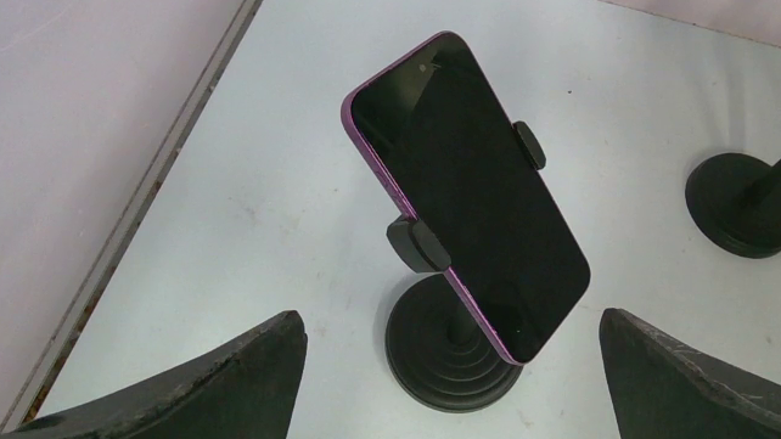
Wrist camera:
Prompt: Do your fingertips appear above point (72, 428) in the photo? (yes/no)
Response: yes

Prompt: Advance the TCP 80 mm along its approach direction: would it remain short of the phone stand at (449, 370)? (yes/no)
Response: yes

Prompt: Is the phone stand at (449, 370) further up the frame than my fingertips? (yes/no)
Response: no

